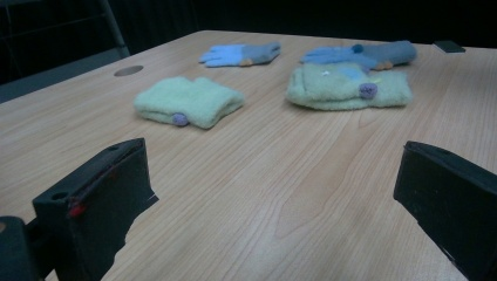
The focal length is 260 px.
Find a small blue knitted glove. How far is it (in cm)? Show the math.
Position in the image: (238, 55)
Edge pixels: (200, 57), (279, 53)
Size in pixels = sqrt((279 - 200)**2 + (57 - 53)**2) = 79 px
Physical size ~ 13.1 cm
Depth = focal length * physical size / size in pixels = 260 * 13.1 / 79 = 43.1 cm
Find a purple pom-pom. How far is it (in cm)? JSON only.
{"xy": [368, 88], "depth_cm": 23.5}
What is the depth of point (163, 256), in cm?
14.4
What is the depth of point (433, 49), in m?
0.344
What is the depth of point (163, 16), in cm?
126.0
